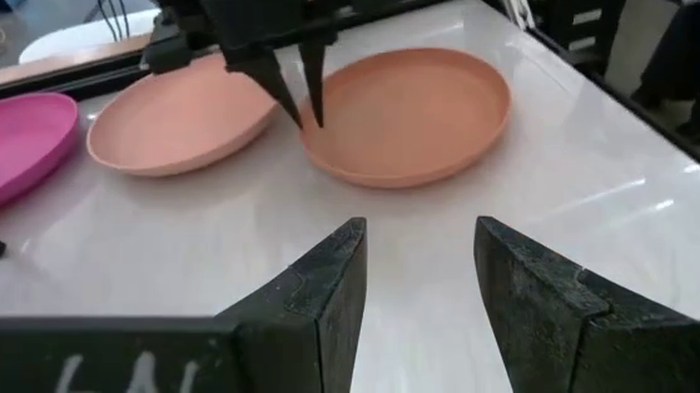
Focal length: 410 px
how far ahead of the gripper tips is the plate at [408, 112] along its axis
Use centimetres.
27.0
